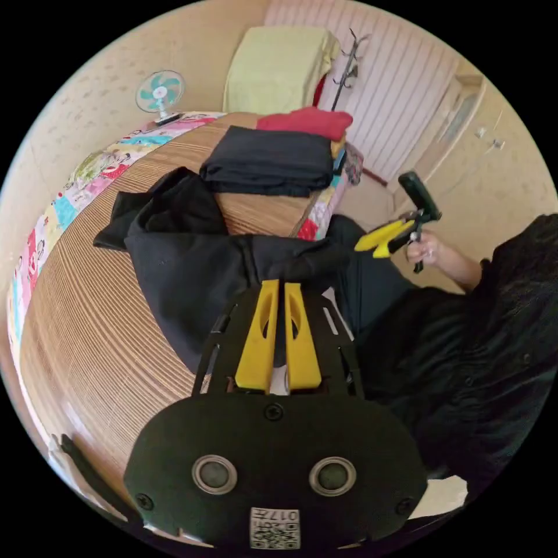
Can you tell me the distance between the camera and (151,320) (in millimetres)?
252

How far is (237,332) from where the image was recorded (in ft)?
0.269

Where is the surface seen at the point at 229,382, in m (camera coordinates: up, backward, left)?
(-0.041, -0.060, 0.022)

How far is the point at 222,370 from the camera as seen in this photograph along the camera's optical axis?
0.209 ft

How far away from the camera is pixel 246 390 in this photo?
0.192 ft

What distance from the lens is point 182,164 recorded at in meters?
0.441

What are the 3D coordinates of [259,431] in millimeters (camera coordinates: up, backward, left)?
(-47, -40, 7)

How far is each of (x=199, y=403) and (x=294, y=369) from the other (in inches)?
1.63

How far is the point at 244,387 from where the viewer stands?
60 mm

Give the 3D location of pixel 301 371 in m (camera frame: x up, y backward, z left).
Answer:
(-0.037, -0.066, -0.009)

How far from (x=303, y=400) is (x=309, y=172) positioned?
0.414m

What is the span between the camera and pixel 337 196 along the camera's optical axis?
18.52 inches

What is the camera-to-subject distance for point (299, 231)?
0.394 metres

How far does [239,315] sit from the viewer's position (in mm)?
92

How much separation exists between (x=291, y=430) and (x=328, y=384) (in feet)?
0.086

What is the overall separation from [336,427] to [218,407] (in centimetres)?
4.1
